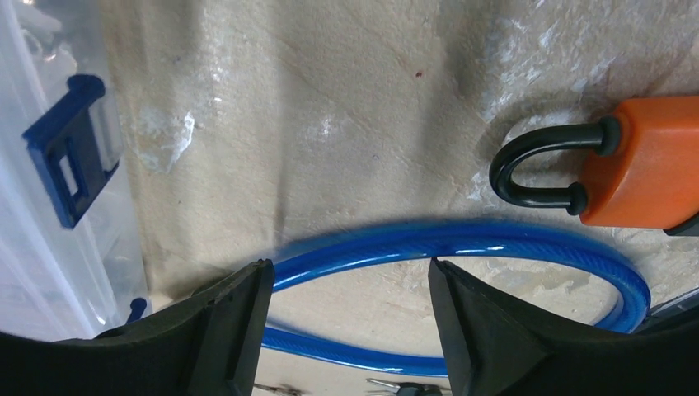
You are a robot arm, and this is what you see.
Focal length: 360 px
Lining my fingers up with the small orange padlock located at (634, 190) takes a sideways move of 7.9cm to the right.
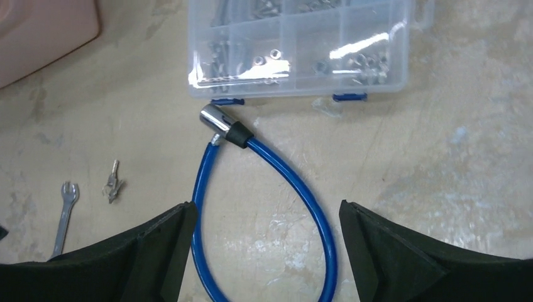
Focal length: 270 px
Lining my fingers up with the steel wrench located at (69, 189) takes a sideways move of 31.2cm to the left.
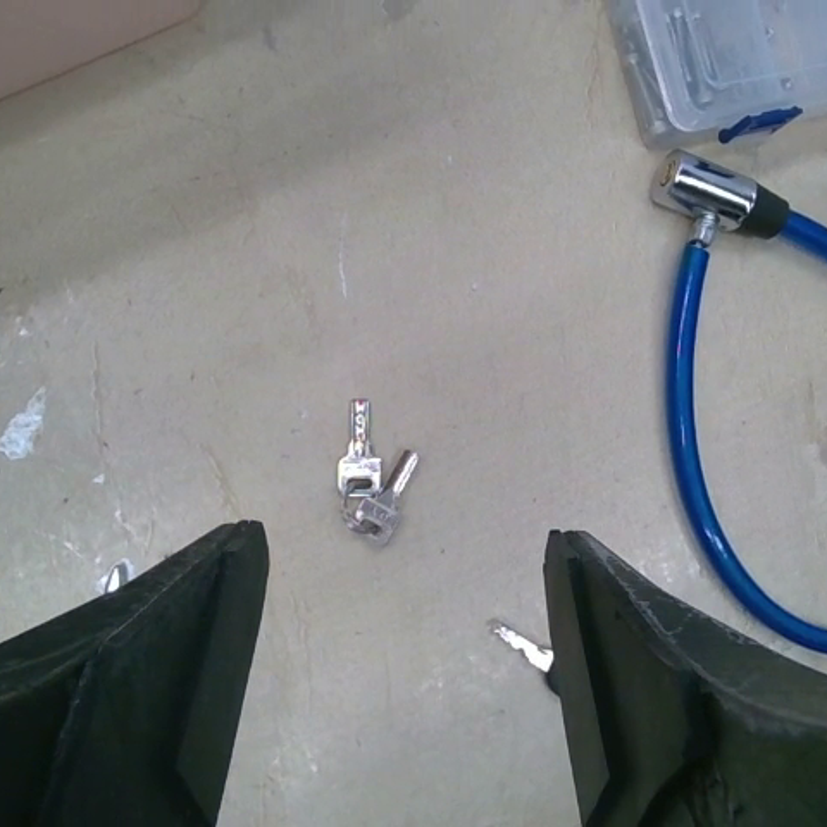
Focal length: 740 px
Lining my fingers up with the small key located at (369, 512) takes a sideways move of 2.3cm to the left.
